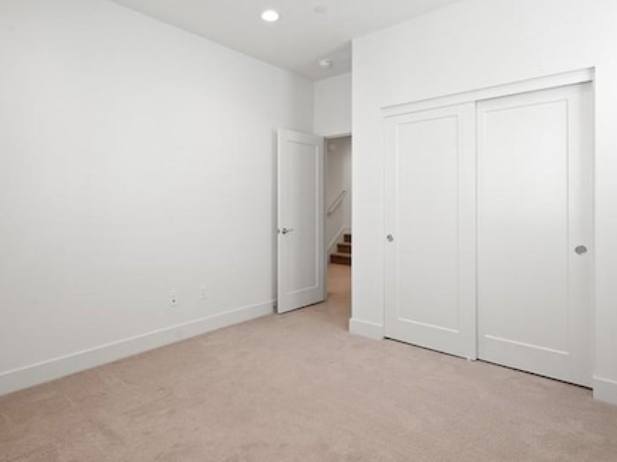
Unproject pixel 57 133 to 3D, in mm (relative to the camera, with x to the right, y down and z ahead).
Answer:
(-1843, -718, 2796)

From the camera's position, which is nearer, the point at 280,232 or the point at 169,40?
the point at 169,40

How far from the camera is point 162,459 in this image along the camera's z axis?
1.99 meters

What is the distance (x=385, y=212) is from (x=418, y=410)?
5.76 ft

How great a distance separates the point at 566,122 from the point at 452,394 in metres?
2.04

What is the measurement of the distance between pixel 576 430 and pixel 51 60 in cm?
410

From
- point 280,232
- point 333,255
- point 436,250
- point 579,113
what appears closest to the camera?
point 579,113

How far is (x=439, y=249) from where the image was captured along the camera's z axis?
3.46 metres

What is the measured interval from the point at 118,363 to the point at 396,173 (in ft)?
9.36

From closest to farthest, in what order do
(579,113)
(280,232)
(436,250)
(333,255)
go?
(579,113) → (436,250) → (280,232) → (333,255)

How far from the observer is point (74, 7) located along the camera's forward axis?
9.34ft

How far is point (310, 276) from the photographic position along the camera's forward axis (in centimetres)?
502

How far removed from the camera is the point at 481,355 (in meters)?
3.31

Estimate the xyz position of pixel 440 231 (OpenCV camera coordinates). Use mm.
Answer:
(1122, -8, 3443)

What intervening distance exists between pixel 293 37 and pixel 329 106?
1.38 m

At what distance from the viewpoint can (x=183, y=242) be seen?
3.73m

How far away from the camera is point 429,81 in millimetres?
3361

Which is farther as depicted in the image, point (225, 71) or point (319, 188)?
point (319, 188)

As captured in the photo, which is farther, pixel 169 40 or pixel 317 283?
pixel 317 283

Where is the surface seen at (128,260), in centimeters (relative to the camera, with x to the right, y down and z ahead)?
(-152, 24, 330)

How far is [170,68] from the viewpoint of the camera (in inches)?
139

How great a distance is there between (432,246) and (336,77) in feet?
8.70

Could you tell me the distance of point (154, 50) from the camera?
11.1 feet
